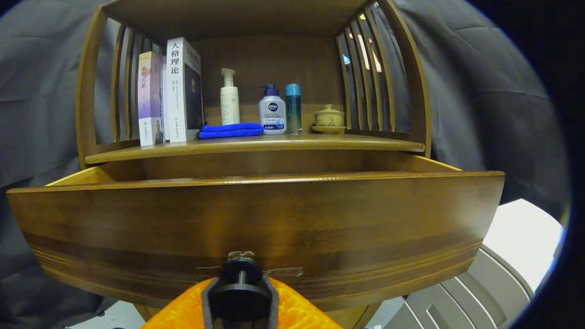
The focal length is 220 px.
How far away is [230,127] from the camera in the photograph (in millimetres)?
447

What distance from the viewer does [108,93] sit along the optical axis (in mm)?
637

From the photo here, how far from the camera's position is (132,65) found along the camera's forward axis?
15.25 inches

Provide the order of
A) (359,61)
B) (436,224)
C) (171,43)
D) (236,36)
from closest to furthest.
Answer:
1. (436,224)
2. (171,43)
3. (359,61)
4. (236,36)

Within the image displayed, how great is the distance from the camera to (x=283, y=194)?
0.419 ft

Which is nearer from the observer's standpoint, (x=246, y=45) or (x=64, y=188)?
(x=64, y=188)

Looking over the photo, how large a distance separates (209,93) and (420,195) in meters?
0.587

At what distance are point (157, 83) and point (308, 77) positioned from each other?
16.02 inches

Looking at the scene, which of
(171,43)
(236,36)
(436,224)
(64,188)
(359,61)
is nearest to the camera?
(64,188)

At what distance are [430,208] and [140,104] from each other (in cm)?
48.9

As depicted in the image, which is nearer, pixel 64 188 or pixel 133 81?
pixel 64 188

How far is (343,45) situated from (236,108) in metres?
0.398

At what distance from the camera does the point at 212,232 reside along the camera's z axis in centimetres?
12.5

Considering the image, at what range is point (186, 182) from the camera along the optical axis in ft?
0.390

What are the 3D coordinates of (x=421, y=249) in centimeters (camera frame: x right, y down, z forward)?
(11.6, 7.5, 15.4)

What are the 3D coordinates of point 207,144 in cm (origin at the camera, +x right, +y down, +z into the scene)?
(-10.7, -3.2, 27.1)

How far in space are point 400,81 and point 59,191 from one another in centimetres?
138.8

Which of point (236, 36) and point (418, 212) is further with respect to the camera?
point (236, 36)

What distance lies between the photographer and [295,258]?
0.447 ft

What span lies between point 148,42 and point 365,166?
24.90 inches

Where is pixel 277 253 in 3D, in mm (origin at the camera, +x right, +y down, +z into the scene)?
(-8, 66, 134)

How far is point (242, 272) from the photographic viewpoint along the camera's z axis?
11.8 centimetres

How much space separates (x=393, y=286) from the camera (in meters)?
0.156
